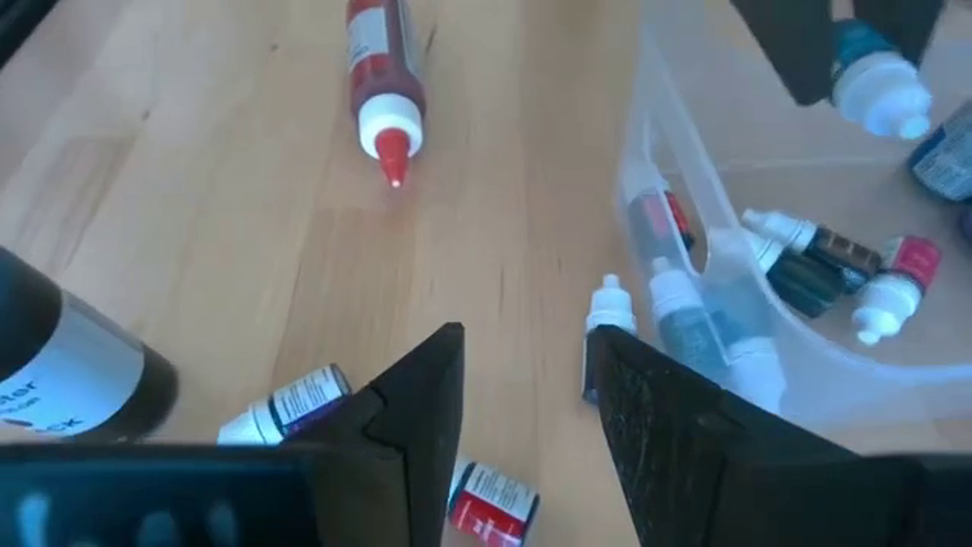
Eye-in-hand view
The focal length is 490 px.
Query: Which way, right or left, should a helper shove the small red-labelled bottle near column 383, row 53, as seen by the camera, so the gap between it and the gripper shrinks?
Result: right
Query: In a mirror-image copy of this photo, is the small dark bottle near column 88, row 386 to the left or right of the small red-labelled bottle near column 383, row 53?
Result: right
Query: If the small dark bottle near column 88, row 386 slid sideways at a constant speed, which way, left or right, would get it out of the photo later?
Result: right
